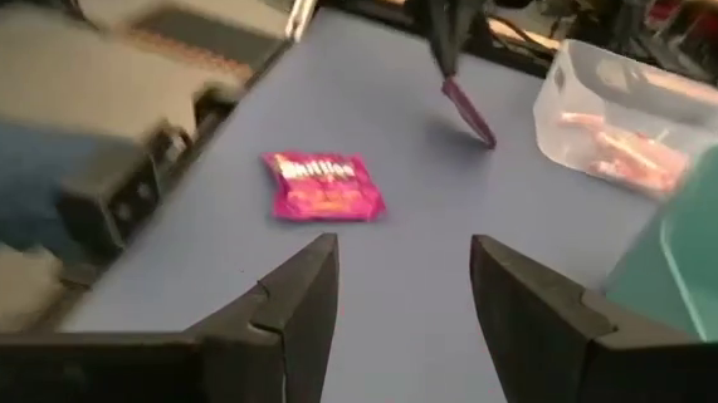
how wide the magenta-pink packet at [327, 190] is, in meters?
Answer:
0.073
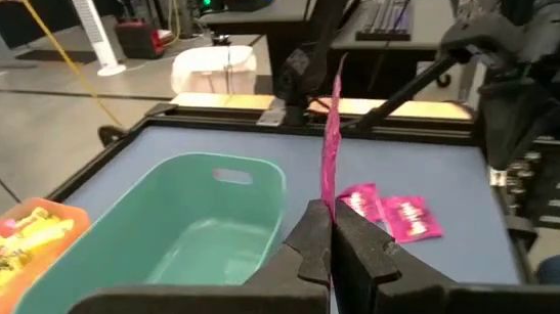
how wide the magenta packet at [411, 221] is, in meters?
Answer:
0.070
